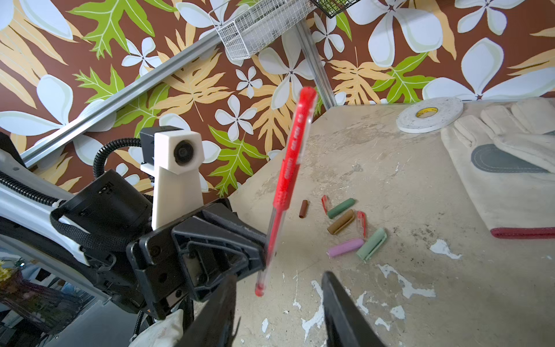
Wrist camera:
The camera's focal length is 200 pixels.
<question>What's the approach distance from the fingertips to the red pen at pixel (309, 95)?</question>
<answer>approx. 3.1 cm</answer>
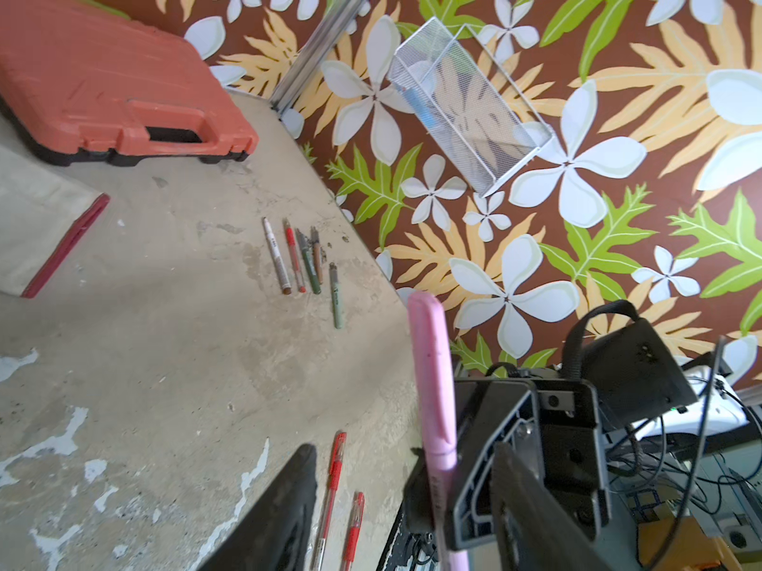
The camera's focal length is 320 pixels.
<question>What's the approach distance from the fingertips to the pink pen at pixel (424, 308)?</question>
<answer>approx. 4.0 cm</answer>
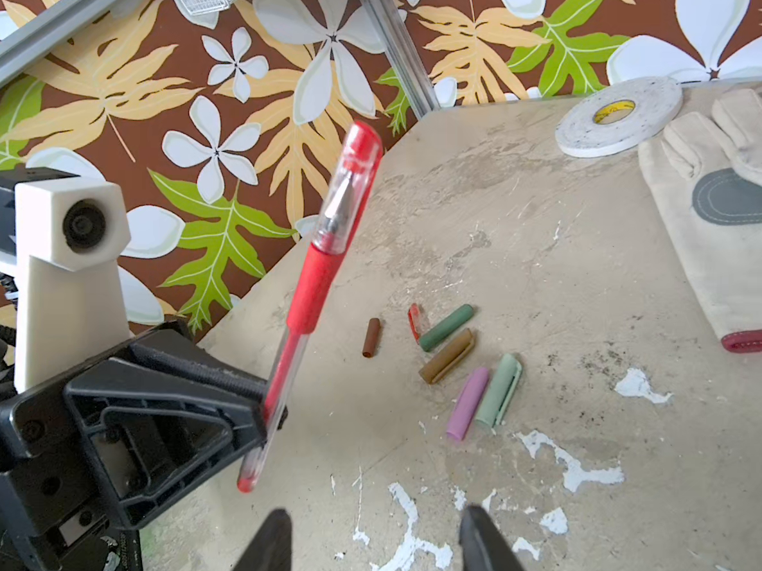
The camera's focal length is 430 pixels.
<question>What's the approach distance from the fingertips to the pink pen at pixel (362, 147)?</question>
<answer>approx. 5.6 cm</answer>
